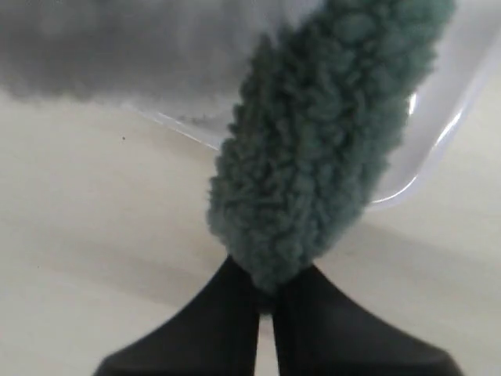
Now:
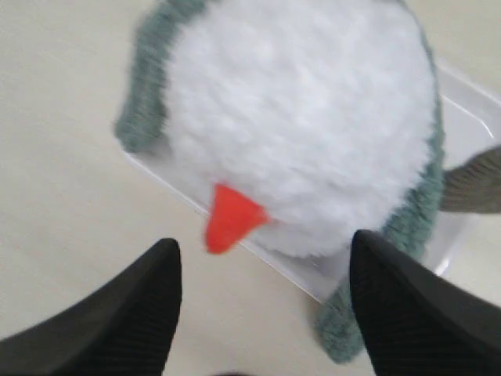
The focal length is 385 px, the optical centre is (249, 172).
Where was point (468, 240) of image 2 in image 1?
out of view
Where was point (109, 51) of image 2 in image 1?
out of view
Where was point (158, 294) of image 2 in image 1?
on the gripper
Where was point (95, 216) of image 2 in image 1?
out of view
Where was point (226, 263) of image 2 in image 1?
[146, 153]
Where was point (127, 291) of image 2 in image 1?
on the gripper
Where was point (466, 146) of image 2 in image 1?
out of view
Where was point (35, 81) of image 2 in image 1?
out of view
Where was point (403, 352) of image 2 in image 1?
on the gripper
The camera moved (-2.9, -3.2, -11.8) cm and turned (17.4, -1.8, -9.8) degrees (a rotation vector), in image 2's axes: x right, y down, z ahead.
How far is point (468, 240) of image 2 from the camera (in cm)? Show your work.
In image 1: out of view, so can't triangulate
Estimated depth ≈ 29.4 cm
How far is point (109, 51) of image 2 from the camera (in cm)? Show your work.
In image 1: out of view, so can't triangulate
Estimated depth ≈ 32.6 cm
